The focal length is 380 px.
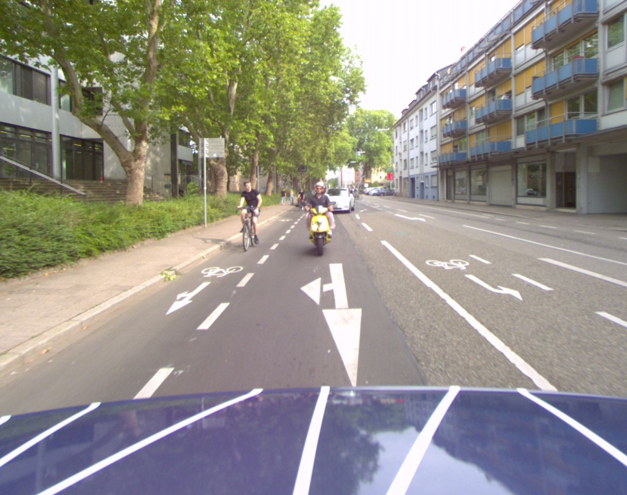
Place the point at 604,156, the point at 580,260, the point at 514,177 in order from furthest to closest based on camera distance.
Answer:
1. the point at 514,177
2. the point at 604,156
3. the point at 580,260

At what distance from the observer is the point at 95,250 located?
8204 mm

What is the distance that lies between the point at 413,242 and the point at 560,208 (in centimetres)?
1454

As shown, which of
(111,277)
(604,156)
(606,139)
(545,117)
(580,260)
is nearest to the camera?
(111,277)

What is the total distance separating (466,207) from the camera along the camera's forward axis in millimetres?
27123

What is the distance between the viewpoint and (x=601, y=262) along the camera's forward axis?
25.0 feet

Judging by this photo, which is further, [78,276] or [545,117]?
[545,117]

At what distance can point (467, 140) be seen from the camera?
31831 mm

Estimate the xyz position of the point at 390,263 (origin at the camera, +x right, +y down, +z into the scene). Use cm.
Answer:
(161, 30, 797)

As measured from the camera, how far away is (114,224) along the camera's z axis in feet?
30.2

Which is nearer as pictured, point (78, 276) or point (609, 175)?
point (78, 276)

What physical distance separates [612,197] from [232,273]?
19516 mm

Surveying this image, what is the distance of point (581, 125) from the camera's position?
1643 centimetres

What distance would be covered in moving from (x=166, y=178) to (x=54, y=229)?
25.4 metres

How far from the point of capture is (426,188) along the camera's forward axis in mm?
46362

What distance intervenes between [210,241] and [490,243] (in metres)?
8.23

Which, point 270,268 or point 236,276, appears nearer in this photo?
point 236,276

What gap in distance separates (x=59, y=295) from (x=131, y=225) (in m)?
4.30

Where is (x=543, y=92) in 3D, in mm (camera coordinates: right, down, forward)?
(12193, -8187, 18953)

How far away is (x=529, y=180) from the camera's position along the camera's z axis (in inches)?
1124

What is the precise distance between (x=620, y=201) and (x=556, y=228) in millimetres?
7724

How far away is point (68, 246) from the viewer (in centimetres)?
747

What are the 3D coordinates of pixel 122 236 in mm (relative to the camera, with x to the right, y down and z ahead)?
(-4500, -293, 9263)
